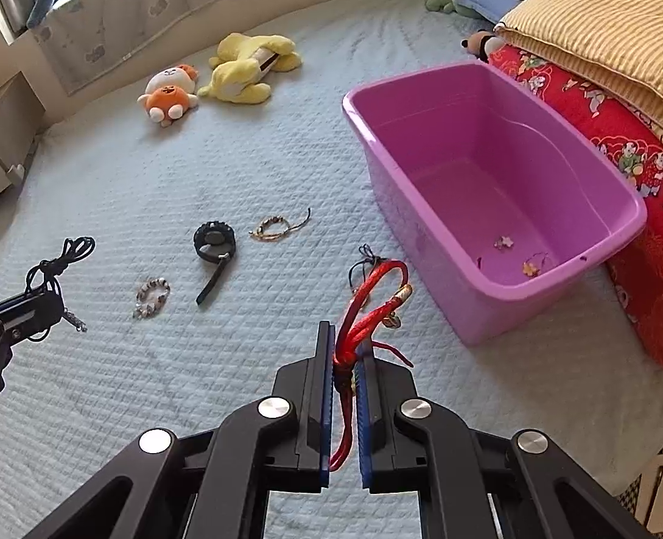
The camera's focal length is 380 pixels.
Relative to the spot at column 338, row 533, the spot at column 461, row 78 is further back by 13.8 centimeters.
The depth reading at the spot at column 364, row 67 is 81.6 centimeters.
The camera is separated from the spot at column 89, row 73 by 94.6 centimeters.
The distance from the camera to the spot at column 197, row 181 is 68.0 centimeters.
